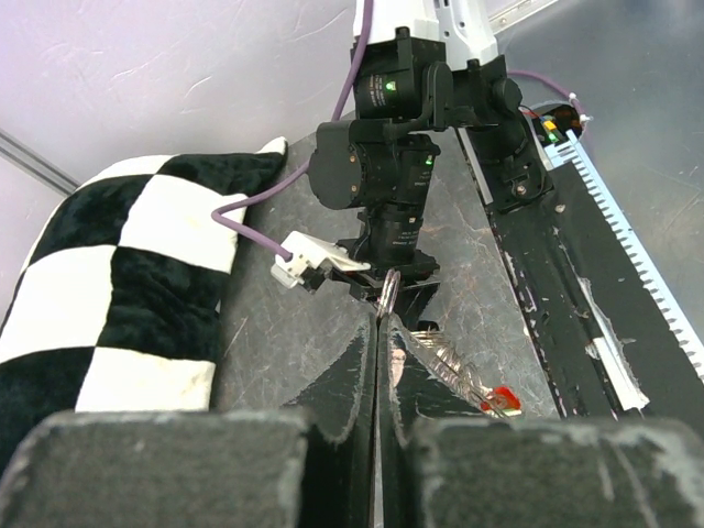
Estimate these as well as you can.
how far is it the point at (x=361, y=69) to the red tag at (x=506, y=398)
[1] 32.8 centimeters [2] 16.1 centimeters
[1] 32.8 centimeters
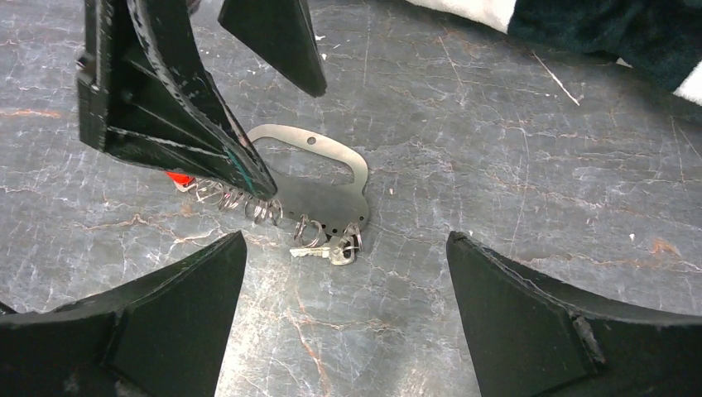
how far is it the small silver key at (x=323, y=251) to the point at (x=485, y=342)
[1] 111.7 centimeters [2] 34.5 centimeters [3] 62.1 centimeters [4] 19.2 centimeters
[4] 19.2 centimeters
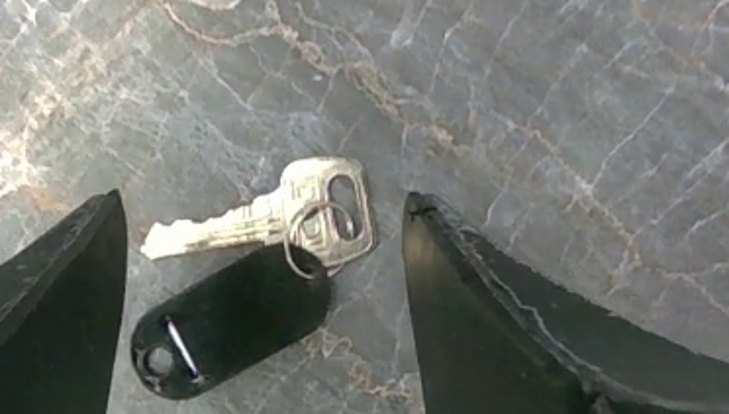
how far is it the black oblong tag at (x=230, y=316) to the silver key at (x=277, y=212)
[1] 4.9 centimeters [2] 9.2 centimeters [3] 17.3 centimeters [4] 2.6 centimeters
[4] 2.6 centimeters
